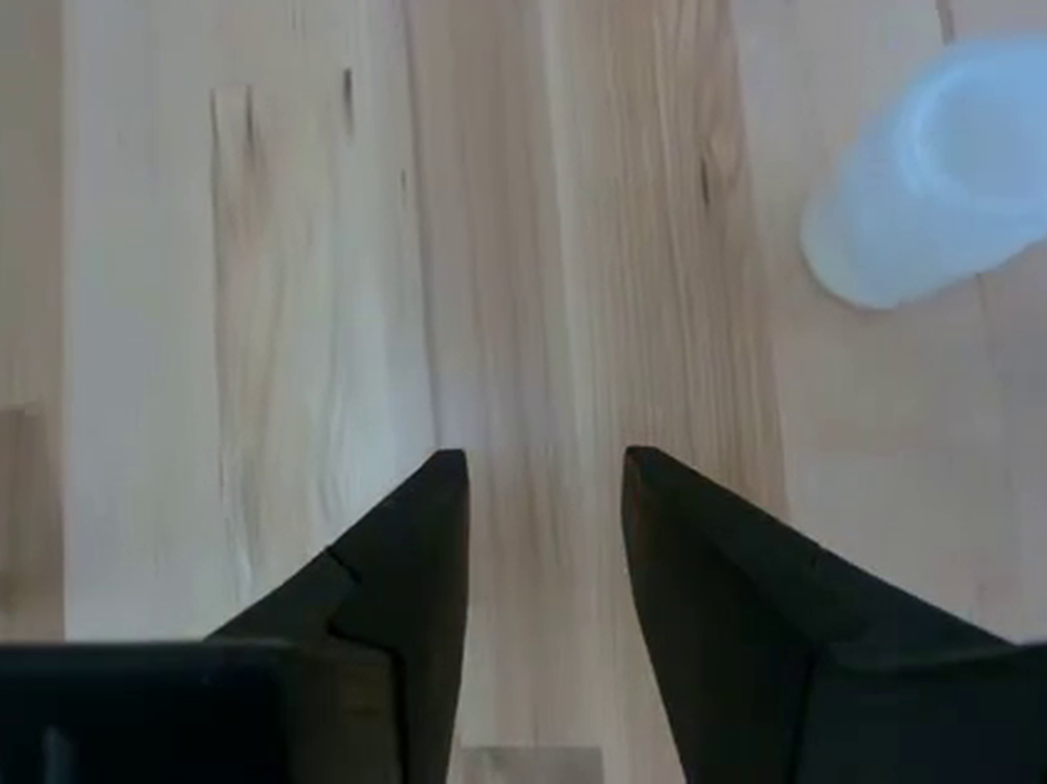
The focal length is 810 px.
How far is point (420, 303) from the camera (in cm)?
19.1
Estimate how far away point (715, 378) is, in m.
0.177
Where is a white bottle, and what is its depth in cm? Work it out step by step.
Position in the image: (983, 164)
Edges: (894, 110), (1029, 245)
Apparent span = √((1029 − 894)² + (245 − 110)²) = 191 px
Physical span ≈ 2.8 cm
Depth = focal length × physical span ÷ apparent span = 810 × 2.8 ÷ 191 = 11.9 cm
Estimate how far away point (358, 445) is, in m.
0.191
